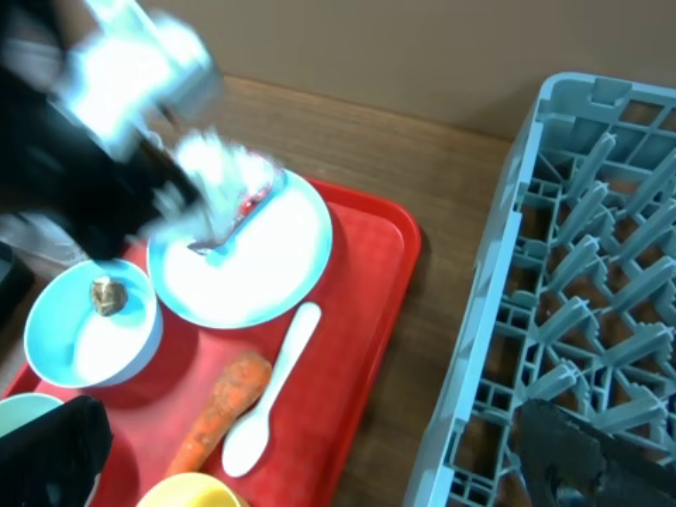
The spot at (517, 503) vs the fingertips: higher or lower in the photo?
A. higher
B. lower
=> B
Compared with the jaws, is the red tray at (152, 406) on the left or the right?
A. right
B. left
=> B
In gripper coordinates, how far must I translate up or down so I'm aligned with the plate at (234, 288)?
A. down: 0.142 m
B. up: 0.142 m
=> A
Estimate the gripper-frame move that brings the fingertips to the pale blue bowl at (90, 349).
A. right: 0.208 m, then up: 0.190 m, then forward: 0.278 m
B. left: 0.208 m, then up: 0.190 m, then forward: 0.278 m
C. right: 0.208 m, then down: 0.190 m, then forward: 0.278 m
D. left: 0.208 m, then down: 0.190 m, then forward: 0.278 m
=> D
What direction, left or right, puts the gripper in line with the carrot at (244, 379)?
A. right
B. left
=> B
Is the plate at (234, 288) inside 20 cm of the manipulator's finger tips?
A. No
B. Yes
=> A
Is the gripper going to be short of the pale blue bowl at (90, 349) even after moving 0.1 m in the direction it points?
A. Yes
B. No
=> A
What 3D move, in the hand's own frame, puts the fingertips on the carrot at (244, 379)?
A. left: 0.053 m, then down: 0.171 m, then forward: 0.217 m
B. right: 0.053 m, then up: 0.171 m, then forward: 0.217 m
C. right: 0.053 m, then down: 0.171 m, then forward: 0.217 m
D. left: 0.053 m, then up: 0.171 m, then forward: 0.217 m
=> A
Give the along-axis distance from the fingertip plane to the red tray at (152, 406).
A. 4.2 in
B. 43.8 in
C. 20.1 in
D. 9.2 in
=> D
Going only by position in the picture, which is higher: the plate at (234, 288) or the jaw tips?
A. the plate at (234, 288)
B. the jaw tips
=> A
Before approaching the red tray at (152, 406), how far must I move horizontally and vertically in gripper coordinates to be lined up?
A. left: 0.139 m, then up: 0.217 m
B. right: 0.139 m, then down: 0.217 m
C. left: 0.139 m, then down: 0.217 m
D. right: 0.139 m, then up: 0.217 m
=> C
